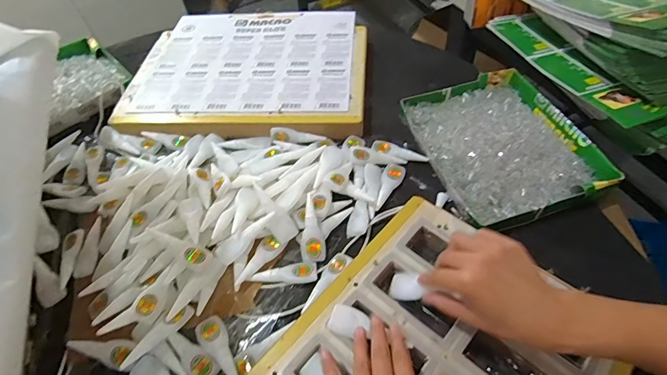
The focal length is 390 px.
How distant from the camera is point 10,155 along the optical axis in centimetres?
42.7

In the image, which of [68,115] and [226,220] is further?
[68,115]

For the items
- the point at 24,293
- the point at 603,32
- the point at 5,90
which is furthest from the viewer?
the point at 603,32

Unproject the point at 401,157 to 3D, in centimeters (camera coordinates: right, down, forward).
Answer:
(10.2, -4.4, 58.2)

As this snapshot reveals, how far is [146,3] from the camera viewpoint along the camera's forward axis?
216.2cm

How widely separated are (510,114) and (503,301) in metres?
0.383

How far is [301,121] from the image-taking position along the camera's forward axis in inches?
23.87

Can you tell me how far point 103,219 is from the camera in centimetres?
53.7

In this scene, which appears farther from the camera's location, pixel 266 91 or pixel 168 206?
pixel 266 91

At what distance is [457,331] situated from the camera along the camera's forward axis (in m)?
0.398

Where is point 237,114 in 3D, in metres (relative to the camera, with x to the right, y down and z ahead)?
(-0.154, -0.118, 0.624)

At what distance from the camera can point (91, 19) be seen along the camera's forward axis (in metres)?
2.128

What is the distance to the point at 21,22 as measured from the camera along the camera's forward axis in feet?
6.438

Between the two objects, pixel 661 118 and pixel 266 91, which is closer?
pixel 661 118

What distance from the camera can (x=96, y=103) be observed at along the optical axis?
2.276 ft

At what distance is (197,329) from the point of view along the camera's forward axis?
0.440 m

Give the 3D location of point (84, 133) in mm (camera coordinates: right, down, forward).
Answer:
(-423, -92, 660)

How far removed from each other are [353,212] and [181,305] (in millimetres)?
240

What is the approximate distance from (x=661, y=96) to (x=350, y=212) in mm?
437

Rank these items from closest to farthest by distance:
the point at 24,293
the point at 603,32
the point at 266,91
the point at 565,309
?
the point at 565,309 → the point at 24,293 → the point at 603,32 → the point at 266,91

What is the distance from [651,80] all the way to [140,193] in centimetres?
69.8

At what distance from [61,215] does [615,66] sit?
31.56 inches

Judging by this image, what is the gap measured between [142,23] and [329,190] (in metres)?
2.217
